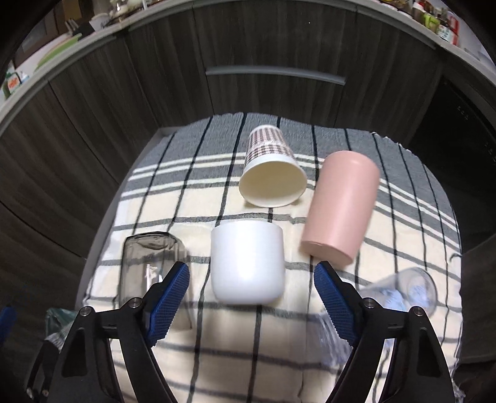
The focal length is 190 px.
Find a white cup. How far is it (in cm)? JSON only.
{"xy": [248, 262], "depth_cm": 14.3}
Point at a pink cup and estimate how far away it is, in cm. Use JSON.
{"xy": [339, 211], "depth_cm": 15.9}
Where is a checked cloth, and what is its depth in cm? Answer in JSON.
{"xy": [248, 334], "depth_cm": 16.4}
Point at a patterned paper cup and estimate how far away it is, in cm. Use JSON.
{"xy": [271, 176], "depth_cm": 19.3}
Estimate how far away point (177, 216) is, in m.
0.232
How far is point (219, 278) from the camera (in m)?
0.146
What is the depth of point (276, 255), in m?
0.152
